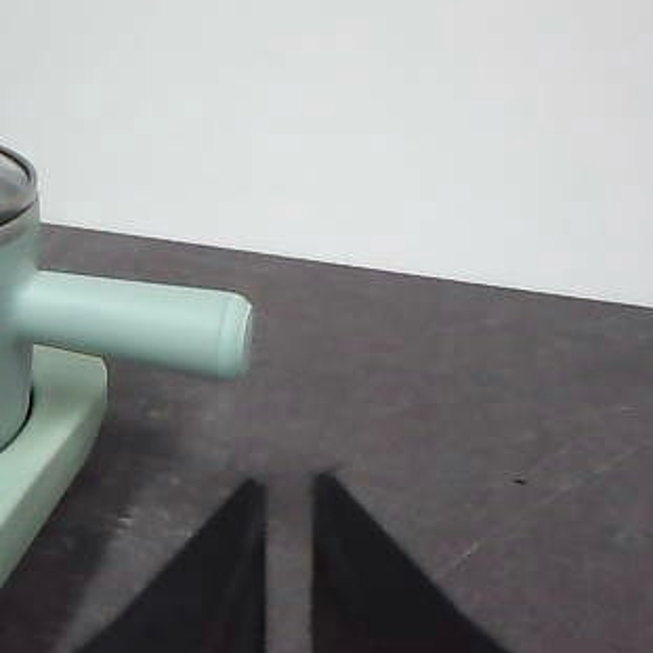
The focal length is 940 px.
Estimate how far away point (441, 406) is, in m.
0.538
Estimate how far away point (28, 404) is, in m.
0.365
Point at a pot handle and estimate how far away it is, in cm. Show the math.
Location: (187, 328)
Edges: (14, 305), (251, 338)
Size in the image = √((251 − 14)² + (338 − 305)²) = 239 px
Real size ≈ 8.3 cm
Depth = focal length × real size ÷ size in the image = 940 × 8.3 ÷ 239 = 32.6 cm
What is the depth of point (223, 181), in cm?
75.1
